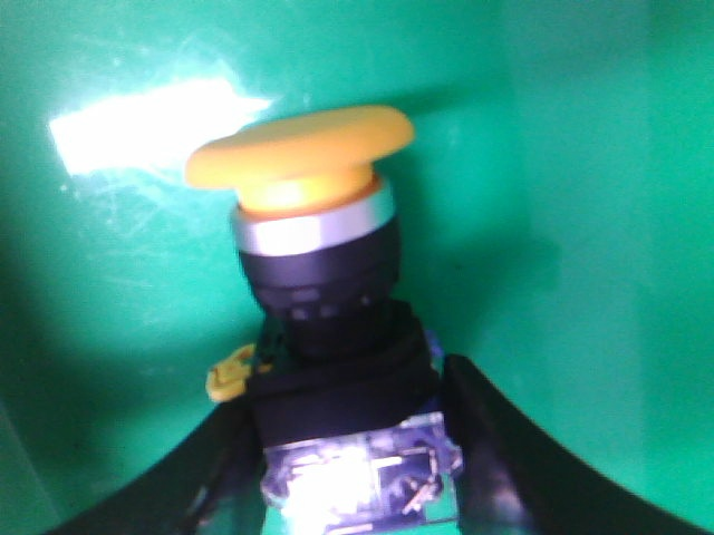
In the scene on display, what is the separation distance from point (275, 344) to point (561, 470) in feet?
0.178

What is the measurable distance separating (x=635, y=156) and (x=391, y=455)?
8.2 centimetres

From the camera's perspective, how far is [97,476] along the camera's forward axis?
0.454 feet

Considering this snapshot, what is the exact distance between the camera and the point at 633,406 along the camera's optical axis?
0.469 feet

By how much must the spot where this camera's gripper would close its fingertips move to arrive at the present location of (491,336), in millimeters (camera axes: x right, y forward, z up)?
(30, 16, 12)

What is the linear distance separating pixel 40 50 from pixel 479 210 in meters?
0.094

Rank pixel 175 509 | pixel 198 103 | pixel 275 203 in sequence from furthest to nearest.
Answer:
pixel 198 103 > pixel 275 203 > pixel 175 509

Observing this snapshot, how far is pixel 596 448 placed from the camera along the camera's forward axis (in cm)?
14.7

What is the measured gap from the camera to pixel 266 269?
0.090 m

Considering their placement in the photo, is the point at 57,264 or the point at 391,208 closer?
the point at 391,208

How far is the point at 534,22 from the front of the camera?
11.0 centimetres

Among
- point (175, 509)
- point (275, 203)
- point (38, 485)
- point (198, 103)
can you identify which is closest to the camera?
point (175, 509)

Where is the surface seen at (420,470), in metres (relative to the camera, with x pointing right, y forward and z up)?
(0.012, 0.098, -0.038)

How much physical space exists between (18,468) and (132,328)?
0.047 metres

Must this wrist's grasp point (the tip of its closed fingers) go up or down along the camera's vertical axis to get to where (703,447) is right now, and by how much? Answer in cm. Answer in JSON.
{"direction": "down", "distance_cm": 2.0}

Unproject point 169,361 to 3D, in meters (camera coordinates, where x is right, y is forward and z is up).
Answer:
(-0.043, 0.129, -0.025)

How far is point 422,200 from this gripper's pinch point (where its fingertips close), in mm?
46

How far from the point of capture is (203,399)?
0.133 meters

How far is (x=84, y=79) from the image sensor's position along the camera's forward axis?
0.354 feet

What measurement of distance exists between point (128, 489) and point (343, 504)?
41mm

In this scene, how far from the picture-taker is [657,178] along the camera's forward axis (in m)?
0.123

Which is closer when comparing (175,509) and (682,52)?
(175,509)

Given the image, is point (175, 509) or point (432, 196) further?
point (432, 196)

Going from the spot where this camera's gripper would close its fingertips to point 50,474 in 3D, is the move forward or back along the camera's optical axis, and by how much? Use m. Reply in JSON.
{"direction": "forward", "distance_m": 0.020}

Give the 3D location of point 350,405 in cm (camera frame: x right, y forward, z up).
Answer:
(0.0, 9.2, -2.5)

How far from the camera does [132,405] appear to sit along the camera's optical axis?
0.132m

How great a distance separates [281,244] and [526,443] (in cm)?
4.7
